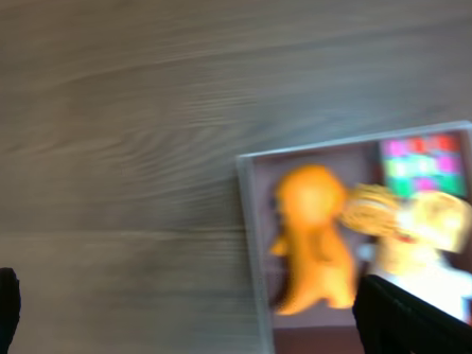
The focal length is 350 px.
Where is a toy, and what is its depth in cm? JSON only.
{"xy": [310, 193], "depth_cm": 33.0}
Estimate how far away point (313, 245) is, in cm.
32.2
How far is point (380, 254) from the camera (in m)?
0.326
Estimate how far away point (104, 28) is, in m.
0.460
